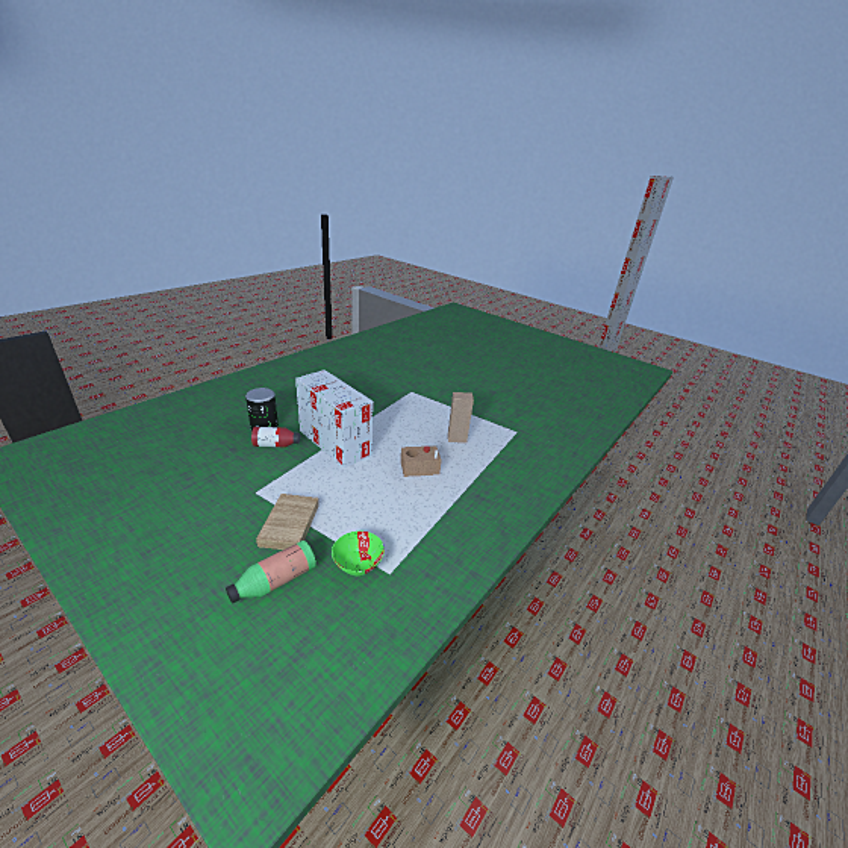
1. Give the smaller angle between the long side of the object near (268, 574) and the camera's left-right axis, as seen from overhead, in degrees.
41
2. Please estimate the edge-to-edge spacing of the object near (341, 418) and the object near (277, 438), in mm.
28
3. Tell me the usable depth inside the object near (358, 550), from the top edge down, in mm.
37
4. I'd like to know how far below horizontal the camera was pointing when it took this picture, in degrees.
32
